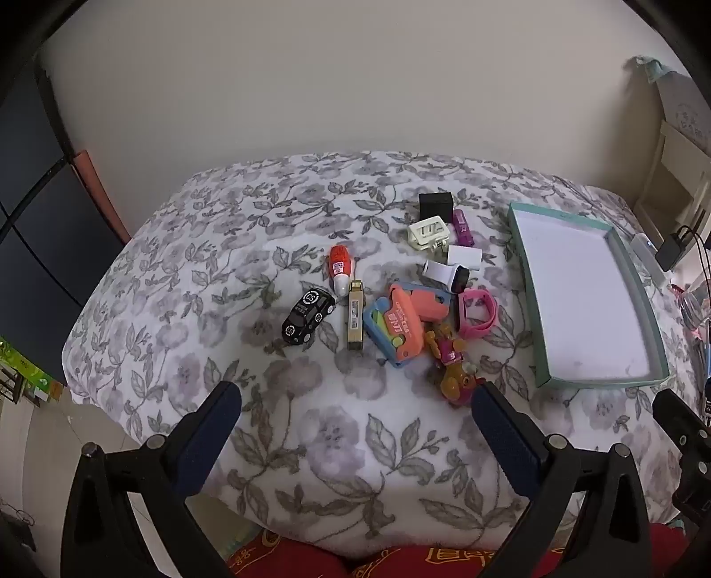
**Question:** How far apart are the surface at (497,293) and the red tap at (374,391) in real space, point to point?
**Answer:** I'd need a view that shows the red tap, and this one doesn't.

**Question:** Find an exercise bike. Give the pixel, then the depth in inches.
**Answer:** No exercise bike in view, so I can't say.

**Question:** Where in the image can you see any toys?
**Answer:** (400,320)

